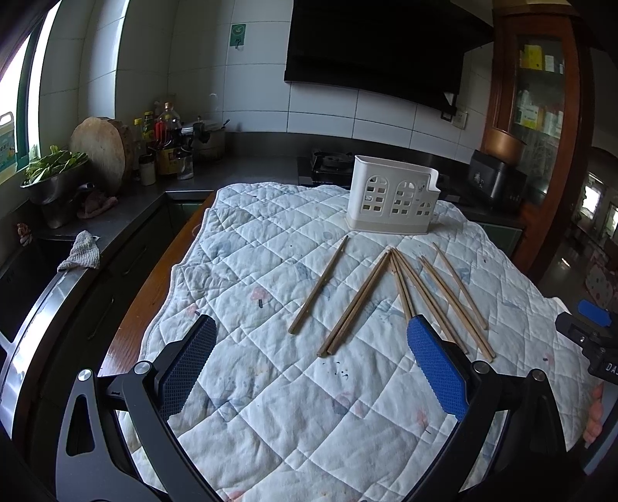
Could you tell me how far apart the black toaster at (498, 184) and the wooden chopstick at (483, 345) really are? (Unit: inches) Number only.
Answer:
37.5
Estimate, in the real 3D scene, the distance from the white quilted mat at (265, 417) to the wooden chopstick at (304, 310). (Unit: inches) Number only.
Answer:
5.6
